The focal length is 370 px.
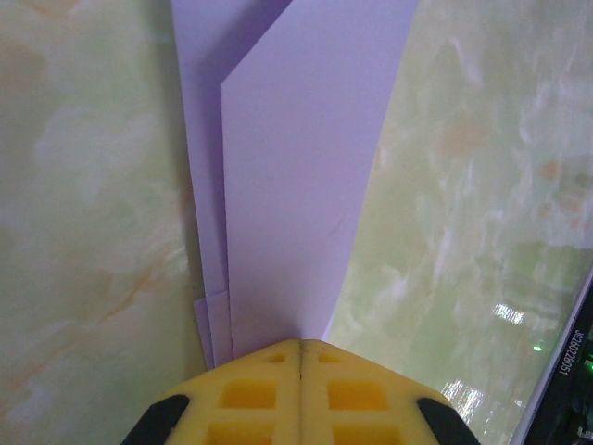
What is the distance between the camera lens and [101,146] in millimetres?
62

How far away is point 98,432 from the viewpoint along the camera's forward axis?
67 mm

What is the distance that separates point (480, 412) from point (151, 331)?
0.596 feet

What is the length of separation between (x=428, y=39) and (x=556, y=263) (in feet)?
0.649

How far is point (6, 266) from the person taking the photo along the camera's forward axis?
5.5 centimetres

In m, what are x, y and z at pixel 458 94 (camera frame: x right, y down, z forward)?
(0.061, -0.048, 0.136)

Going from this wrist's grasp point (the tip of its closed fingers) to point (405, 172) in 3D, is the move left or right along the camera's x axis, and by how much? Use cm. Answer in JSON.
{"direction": "right", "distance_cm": 3.5}

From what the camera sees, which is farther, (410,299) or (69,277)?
(410,299)

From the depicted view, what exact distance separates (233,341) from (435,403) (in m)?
0.041

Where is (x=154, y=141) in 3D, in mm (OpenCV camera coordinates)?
(-26, -15, 67)

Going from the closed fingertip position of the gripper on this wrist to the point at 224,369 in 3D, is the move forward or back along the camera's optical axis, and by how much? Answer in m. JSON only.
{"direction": "back", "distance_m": 0.021}

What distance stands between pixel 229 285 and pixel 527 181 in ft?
0.599

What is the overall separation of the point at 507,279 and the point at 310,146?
0.519ft

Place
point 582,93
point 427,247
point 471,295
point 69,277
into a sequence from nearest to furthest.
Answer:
point 69,277 < point 427,247 < point 471,295 < point 582,93

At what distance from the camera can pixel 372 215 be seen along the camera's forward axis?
4.35 inches

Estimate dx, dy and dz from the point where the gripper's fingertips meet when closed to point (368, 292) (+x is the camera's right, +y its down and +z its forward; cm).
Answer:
(2.1, -0.8, 1.8)

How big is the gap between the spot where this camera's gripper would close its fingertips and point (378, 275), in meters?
0.035

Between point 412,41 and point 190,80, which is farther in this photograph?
point 412,41

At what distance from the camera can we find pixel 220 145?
69mm

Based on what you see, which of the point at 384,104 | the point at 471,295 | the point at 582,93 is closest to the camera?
the point at 384,104

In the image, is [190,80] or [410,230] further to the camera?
[410,230]

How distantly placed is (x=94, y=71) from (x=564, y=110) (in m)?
0.256

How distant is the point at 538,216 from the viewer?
0.681 ft

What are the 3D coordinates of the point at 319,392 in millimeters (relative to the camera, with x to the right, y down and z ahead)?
(4, 31, 65)

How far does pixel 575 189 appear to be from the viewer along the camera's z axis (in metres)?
0.253

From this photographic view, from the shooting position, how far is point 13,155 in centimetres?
5.4

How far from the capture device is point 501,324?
0.189 m
